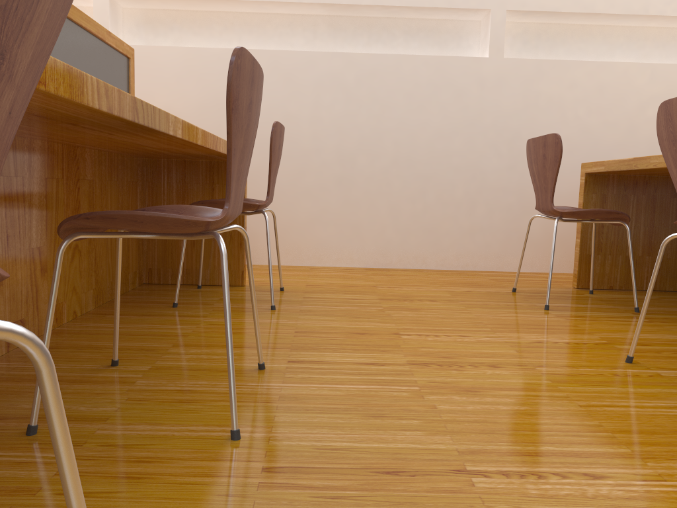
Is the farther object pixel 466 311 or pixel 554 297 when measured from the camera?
pixel 554 297

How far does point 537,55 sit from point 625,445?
2.97 metres

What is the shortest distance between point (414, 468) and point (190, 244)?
1.88 metres

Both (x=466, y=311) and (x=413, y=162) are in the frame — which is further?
(x=413, y=162)

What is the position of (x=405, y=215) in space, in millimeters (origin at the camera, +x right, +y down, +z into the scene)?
(386, -223, 3377)

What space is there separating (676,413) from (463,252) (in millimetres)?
2208

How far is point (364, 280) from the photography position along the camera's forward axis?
291 centimetres

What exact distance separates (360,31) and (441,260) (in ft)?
4.72

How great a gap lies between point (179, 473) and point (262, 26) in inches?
121

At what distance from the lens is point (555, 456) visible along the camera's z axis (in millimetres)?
1009

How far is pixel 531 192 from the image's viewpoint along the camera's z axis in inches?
133

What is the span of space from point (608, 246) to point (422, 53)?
1557 millimetres

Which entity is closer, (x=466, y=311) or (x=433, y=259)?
(x=466, y=311)

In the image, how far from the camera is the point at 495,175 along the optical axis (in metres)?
3.36

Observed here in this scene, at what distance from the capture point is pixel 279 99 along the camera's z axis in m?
3.30

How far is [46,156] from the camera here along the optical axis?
5.56ft

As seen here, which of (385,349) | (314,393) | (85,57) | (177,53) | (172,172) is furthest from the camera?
(177,53)

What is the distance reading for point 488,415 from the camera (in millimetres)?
1183

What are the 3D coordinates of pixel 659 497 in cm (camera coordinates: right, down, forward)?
(48, 36, 88)

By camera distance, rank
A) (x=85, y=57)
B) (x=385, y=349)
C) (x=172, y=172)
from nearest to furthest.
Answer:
(x=385, y=349), (x=85, y=57), (x=172, y=172)

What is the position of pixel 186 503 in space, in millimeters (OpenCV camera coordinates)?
(-214, 350, 822)

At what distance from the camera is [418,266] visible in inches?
134

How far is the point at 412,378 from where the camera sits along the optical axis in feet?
4.61
